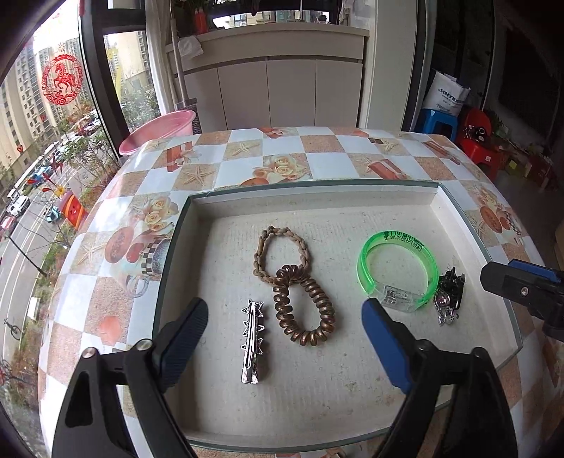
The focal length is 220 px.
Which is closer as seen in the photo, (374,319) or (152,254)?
(374,319)

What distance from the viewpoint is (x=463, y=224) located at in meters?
0.177

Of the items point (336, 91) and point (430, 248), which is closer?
point (430, 248)

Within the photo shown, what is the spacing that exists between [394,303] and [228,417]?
150 millimetres

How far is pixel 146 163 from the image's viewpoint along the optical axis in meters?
0.308

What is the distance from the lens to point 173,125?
2.862ft

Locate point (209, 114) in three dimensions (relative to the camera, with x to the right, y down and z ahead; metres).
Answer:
(-0.480, -0.807, 1.160)

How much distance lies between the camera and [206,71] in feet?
3.031

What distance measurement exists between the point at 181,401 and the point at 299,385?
0.088m

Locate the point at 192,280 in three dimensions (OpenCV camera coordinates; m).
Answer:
(-0.080, 0.035, 0.176)

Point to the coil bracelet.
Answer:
(303, 307)

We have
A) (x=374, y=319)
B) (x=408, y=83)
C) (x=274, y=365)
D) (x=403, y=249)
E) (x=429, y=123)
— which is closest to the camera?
(x=374, y=319)

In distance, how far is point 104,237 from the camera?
0.204 metres

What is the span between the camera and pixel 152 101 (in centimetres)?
100.2

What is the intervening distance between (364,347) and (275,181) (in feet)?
0.689

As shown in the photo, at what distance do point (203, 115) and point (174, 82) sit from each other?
31.4cm

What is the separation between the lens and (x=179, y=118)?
85.2 cm

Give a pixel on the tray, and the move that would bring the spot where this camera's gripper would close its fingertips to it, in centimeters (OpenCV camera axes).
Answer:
[317, 201], offset (3.5, -7.6, 8.9)

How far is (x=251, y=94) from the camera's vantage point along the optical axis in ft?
3.581
